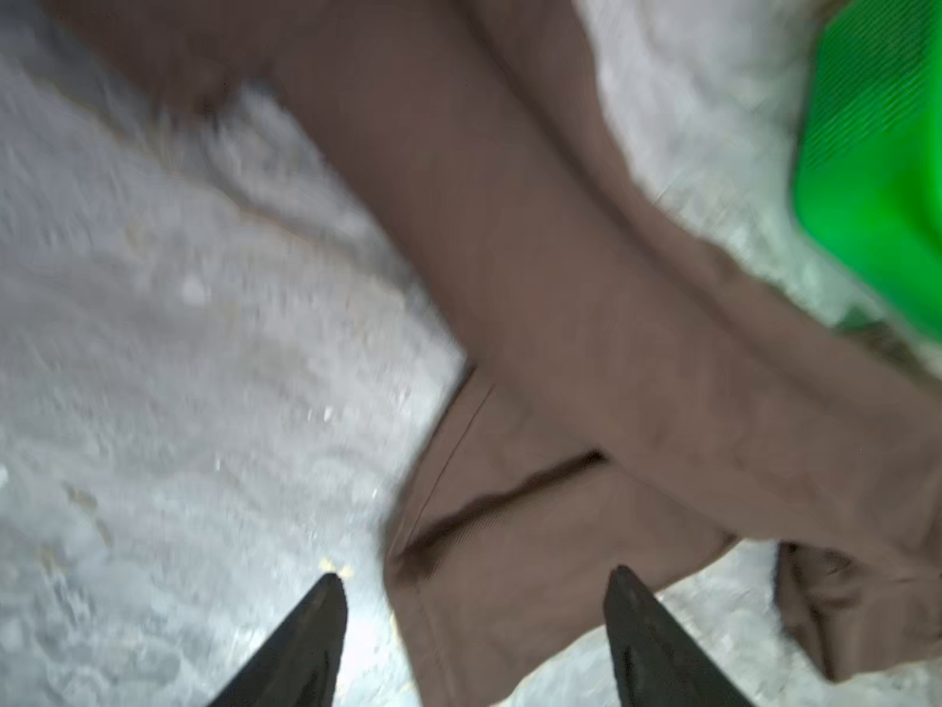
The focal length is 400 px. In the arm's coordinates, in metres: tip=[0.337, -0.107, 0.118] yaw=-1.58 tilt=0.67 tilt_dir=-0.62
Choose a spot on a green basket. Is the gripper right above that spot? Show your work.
Green basket: pixel (884, 207)
Going straight down, the gripper lands at: (379, 495)
Gap right in the image ≈ 0.330 m
Gap up in the image ≈ 0.164 m
Image right, in the arm's axes = (cos(yaw), sin(yaw)) = (cos(-1.58), sin(-1.58)) = (-0.009, -1.000)
Image up, in the arm's axes = (-sin(yaw), cos(yaw)) = (1.000, -0.009)
Move = gap right × image right + gap up × image up = 0.330 × (-0.009, -1.000) + 0.164 × (1.000, -0.009) = (0.161, -0.331) m
New position = tip + move = (0.337, -0.107) + (0.161, -0.331) = (0.498, -0.438) m
Distance to move = √(0.161² + (-0.331)²) = 0.368 m
Lined up (within 0.02 m)? 0.368 ≥ 0.02, so no
